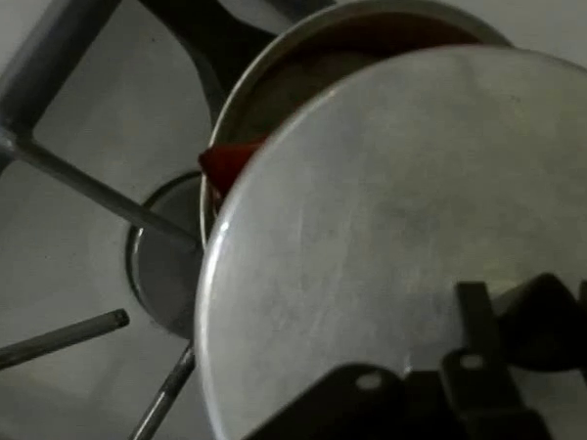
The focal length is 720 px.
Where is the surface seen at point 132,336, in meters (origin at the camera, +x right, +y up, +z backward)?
(-0.074, -0.055, -0.352)

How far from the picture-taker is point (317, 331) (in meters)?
0.18

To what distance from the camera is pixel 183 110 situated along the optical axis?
0.34 metres

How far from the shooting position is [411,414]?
0.12m

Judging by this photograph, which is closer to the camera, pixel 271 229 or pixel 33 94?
pixel 271 229

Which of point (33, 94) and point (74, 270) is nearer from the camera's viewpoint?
point (33, 94)

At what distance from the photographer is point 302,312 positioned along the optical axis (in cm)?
17.7

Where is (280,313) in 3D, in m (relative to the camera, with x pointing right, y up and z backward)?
(-0.003, -0.023, -0.177)

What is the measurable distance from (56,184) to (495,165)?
21.5cm

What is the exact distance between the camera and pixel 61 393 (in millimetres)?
345

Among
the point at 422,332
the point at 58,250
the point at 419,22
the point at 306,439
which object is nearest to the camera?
the point at 306,439

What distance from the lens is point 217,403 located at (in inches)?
6.88

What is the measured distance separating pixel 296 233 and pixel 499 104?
63 mm

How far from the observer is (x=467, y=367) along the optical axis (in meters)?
0.12

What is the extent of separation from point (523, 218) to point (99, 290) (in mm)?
226

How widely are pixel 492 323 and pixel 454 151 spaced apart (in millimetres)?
57

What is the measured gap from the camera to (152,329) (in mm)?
353

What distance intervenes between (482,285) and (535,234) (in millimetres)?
29

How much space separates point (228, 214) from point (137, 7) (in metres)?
0.18

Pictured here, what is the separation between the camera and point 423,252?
178 millimetres

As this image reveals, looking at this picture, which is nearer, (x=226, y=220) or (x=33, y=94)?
(x=226, y=220)

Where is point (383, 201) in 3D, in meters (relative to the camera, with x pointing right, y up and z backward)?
(0.023, 0.005, -0.180)

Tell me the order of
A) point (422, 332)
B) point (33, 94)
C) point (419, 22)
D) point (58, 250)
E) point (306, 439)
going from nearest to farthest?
1. point (306, 439)
2. point (422, 332)
3. point (419, 22)
4. point (33, 94)
5. point (58, 250)
